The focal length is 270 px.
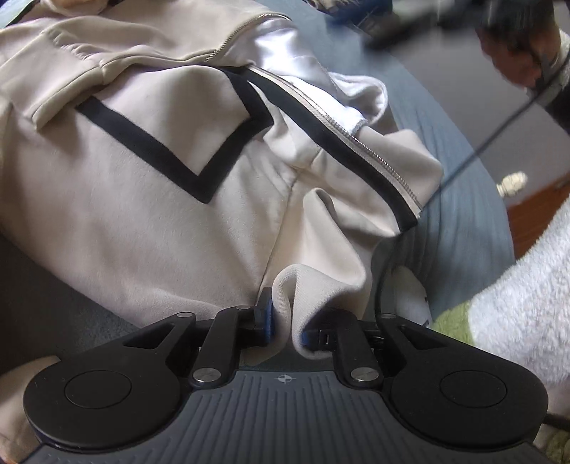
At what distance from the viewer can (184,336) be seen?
8.1 centimetres

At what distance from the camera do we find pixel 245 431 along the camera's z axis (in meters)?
0.043

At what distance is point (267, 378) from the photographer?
0.199 feet

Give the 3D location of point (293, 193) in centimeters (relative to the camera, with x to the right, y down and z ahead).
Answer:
(0.4, -2.6, 16.3)

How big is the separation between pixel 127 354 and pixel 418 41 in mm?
1793

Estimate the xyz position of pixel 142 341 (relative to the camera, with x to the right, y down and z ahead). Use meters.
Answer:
(-0.048, 0.035, 0.075)

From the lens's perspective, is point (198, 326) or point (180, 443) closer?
point (180, 443)

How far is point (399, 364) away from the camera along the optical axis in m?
0.068

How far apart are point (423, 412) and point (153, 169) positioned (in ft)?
0.489

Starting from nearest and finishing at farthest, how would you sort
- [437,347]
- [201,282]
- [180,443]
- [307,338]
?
[180,443] → [437,347] → [307,338] → [201,282]

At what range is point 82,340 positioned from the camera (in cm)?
8.7

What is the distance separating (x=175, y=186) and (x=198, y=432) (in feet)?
0.388

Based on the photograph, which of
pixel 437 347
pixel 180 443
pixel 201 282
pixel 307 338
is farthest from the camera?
pixel 201 282

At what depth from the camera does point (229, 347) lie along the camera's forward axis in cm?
7.5

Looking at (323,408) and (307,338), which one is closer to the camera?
(323,408)

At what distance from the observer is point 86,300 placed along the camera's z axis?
0.097 metres

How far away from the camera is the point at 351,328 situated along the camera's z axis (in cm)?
8.7

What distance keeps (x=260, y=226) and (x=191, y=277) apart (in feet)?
0.156

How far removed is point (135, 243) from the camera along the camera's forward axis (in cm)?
11.3

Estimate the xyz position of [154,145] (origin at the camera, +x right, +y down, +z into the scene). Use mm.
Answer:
(-72, -49, 126)

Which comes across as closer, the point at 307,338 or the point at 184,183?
the point at 307,338

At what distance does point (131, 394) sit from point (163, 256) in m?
0.080

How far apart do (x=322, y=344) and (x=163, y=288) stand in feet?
0.250
